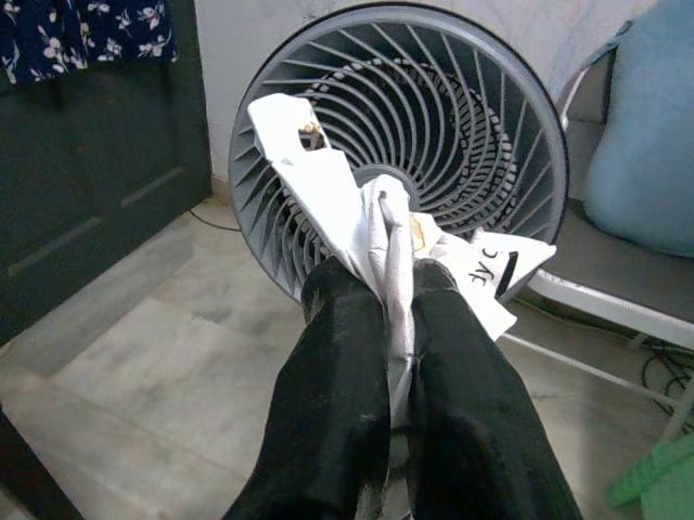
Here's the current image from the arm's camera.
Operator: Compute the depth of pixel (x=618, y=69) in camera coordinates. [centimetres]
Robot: From the viewpoint of this photo, pixel (x=618, y=69) is 81.8 centimetres away.
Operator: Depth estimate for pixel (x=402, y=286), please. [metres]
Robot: Seen from the camera, pixel (x=402, y=286) lies at a depth of 0.072 metres.
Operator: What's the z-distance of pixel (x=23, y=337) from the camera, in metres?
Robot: The estimated depth of pixel (x=23, y=337) from the camera is 1.001 metres.
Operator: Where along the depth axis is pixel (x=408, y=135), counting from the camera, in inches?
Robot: The estimated depth of pixel (x=408, y=135) from the camera is 12.8 inches.
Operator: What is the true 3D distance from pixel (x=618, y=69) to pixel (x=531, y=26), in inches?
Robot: Pixel (x=618, y=69) and pixel (x=531, y=26) are 8.1 inches apart.
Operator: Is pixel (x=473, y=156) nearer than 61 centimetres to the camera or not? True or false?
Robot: true
